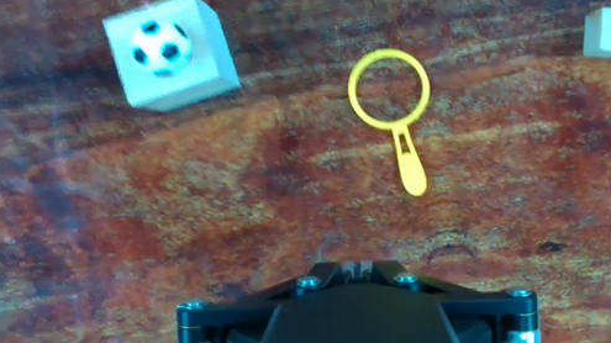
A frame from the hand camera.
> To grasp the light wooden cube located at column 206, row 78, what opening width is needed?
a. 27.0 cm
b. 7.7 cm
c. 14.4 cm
b
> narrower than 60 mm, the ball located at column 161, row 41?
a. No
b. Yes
b
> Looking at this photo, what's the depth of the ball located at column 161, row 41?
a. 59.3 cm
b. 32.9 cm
b
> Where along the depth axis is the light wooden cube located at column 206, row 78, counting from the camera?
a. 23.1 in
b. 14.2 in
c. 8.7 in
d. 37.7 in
b
